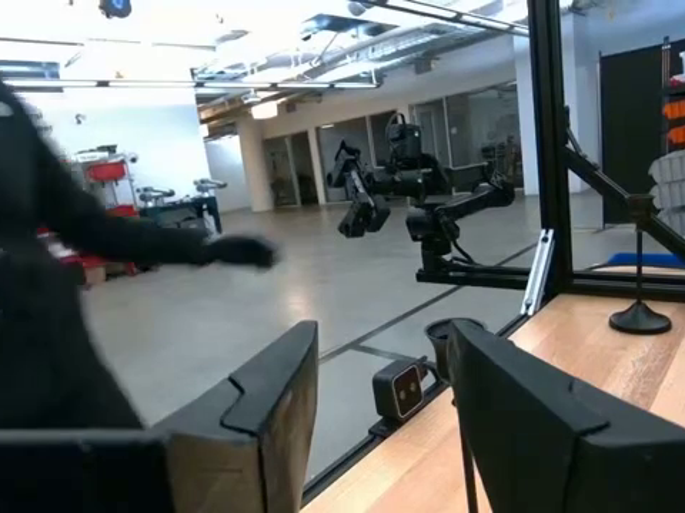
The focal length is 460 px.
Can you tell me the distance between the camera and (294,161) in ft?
16.998

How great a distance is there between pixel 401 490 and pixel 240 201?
5.085 meters

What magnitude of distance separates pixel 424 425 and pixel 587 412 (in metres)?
0.425

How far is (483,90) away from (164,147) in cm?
352.1

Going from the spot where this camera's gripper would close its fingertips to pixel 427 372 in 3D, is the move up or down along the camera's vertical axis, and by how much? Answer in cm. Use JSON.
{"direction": "down", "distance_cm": 10.9}

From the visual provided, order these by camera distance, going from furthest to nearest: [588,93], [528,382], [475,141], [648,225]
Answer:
[475,141] > [588,93] > [648,225] > [528,382]

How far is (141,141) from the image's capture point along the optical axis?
5092mm

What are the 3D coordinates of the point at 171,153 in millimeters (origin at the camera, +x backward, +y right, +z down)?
(-5162, -1911, -1157)

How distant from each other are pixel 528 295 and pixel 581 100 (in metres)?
4.503

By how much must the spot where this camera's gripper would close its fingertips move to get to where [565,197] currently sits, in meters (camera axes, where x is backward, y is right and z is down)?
(-0.619, 0.339, -0.111)

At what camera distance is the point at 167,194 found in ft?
17.047

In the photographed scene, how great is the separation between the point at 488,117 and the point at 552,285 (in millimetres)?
4615

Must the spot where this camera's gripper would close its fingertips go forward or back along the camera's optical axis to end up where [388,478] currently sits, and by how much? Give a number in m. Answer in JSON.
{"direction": "forward", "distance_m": 0.285}

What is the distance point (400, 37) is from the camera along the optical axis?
4.953m

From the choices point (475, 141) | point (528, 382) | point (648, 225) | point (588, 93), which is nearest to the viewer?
point (528, 382)

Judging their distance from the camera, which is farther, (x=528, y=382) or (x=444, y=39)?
(x=444, y=39)

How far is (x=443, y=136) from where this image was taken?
197.84 inches

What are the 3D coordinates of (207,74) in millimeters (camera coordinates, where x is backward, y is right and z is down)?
(-5080, -1487, -2001)

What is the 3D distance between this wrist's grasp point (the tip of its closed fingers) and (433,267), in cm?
83.8

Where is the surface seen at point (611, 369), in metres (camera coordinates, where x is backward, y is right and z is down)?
(-0.506, 0.293, 0.124)

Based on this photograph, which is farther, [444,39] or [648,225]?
[444,39]

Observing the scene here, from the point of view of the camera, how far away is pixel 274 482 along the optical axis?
66mm

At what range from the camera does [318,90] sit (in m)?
5.077

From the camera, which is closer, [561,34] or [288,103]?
[561,34]

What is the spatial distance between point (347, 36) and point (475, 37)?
53.63 inches

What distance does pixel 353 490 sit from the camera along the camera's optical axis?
0.386 meters

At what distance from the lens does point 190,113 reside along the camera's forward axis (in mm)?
5134
